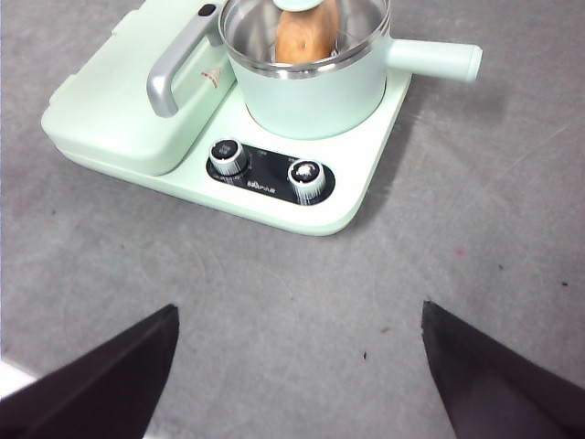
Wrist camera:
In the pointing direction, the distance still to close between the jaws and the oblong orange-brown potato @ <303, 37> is 31.1cm.
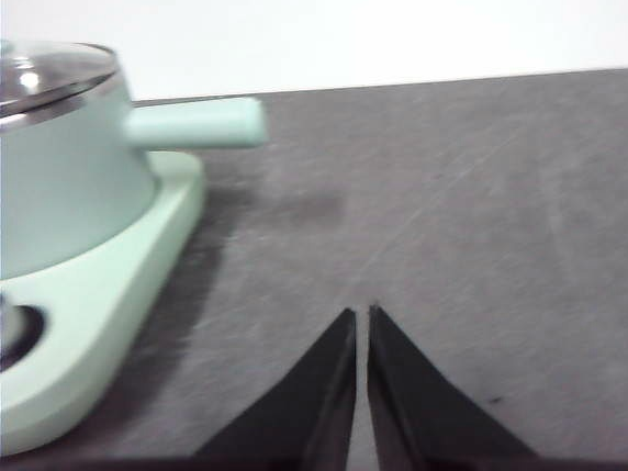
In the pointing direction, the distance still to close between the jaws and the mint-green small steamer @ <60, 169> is 15.3cm.
